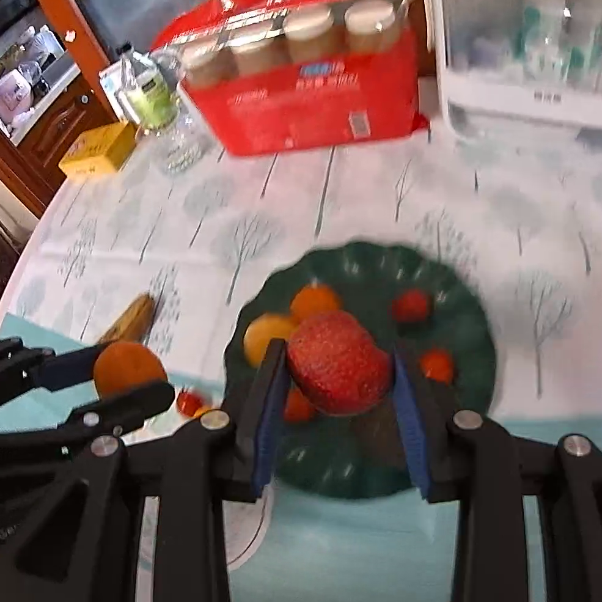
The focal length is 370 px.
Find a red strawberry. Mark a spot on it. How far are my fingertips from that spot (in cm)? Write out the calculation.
Where the fingertips would meet: pixel (342, 353), depth ≈ 12.9 cm
Red strawberry: pixel (340, 361), depth ≈ 10.5 cm
Ahead = object depth − fingertip depth = 10.5 − 12.9 = -2.4 cm
Right of the fingertips ≈ -0.1 cm
Down from the fingertips ≈ -0.5 cm
Distance = √(ahead² + right² + down²) = √((-2.4)² + (-0.1)² + (-0.5)²) = 2.5 cm
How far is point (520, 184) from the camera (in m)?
0.402
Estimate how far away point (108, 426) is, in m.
0.119
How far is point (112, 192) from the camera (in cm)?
57.8
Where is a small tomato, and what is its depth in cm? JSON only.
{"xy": [188, 401], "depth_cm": 32.1}
